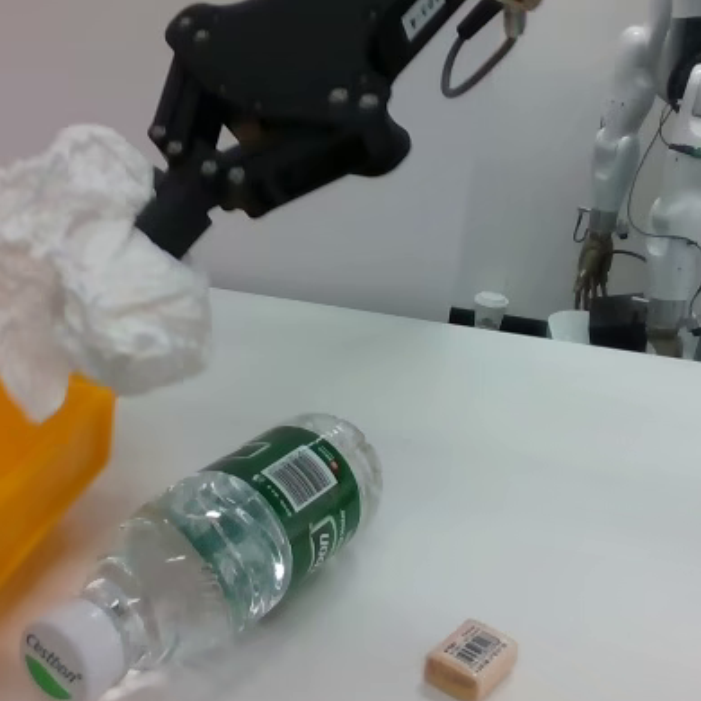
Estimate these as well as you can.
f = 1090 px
Choose which is wider in reality, the bottle or the eraser. bottle
Does the white cap seen at x=72, y=649 come in narrower than 2 cm? Reply YES or NO. NO
From the eraser, which vertical direction in the image leads to the bottle? Say up or down. up
Is the white cap seen at x=72, y=649 to the right of the eraser or to the left of it, in the image? left
The bottle: which way does the white cap seen at x=72, y=649 have to move to get there, right or left? right
